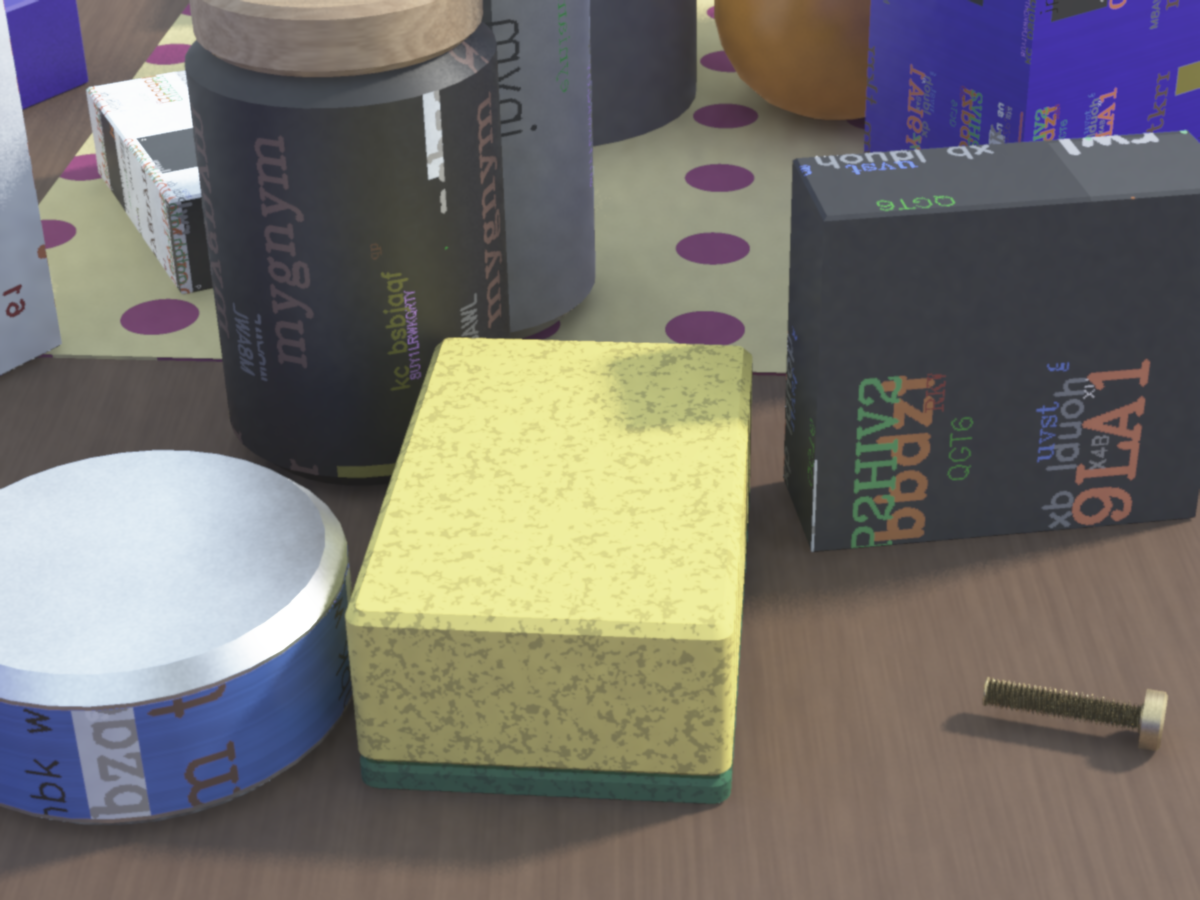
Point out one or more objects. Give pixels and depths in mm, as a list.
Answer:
- can (164, 634): 387 mm
- sponge (560, 575): 391 mm

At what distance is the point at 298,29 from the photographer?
0.433m

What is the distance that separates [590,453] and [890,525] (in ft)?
0.255

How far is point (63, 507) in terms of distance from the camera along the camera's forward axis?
425 millimetres

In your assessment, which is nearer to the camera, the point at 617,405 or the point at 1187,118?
the point at 617,405

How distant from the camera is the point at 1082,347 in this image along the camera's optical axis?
44.9 centimetres

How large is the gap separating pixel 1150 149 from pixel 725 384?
0.339 ft

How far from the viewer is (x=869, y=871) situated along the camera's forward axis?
0.381m

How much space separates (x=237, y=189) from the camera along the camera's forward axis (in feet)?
1.498

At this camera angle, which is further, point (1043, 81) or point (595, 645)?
point (1043, 81)

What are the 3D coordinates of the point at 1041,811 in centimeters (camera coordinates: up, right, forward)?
(-6.7, 8.2, 39.3)

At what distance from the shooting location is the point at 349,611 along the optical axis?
0.385m

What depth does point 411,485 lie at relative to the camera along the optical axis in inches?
16.48

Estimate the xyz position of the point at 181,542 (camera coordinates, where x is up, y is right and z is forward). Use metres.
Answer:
(-0.018, -0.081, 0.413)

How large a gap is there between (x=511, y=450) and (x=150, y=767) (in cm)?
9.7

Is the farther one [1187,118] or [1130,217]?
[1187,118]

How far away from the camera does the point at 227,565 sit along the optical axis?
40.6 centimetres

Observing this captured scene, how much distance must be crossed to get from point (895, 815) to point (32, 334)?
0.887 feet
